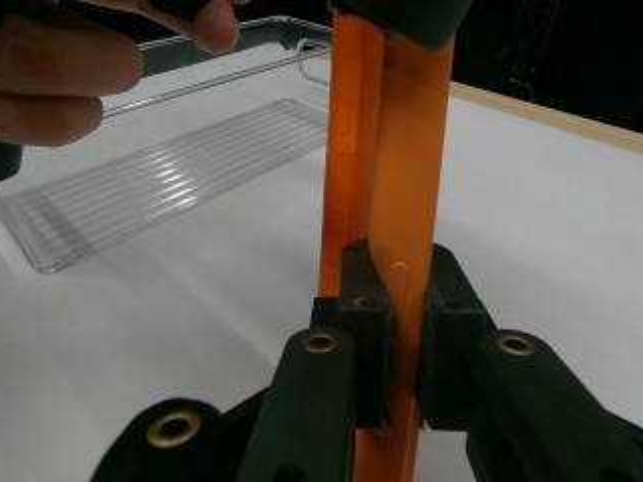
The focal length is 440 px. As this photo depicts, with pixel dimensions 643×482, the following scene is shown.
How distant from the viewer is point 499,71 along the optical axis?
1.329 m

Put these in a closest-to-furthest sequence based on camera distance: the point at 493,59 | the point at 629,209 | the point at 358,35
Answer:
the point at 358,35 → the point at 629,209 → the point at 493,59

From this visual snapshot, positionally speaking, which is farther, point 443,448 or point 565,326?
point 565,326

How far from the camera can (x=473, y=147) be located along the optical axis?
0.342 m

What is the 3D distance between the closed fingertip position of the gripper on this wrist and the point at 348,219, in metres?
0.023

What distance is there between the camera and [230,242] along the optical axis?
0.260 m

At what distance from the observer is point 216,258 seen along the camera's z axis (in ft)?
0.817

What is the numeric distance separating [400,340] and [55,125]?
127 mm

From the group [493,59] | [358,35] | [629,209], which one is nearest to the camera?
[358,35]

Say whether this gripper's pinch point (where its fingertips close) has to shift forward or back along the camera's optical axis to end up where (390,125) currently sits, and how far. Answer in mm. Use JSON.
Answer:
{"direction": "back", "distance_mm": 39}

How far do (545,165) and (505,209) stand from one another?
0.244 feet

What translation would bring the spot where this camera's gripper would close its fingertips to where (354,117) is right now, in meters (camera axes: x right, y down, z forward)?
(-0.007, -0.040, 0.007)

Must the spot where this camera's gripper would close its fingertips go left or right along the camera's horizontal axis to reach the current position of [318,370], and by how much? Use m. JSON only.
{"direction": "left", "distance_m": 0.017}

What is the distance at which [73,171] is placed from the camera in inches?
12.26

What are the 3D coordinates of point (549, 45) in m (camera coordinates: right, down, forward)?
(0.786, -0.676, 1.447)

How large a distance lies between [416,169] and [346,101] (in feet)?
0.169

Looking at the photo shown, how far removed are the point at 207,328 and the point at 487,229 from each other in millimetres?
169

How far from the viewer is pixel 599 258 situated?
235mm

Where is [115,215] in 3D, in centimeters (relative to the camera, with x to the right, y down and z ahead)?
(-12.6, -1.6, 27.7)

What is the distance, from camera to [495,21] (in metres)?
1.166

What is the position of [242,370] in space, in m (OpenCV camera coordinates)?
(-0.034, 0.056, 0.191)

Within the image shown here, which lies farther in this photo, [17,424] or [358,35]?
[17,424]

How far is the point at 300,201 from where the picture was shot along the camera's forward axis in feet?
0.950

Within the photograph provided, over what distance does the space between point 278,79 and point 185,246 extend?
0.548 feet

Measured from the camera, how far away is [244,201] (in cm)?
29.2

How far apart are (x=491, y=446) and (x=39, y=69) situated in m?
0.147

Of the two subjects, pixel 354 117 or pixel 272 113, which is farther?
pixel 272 113
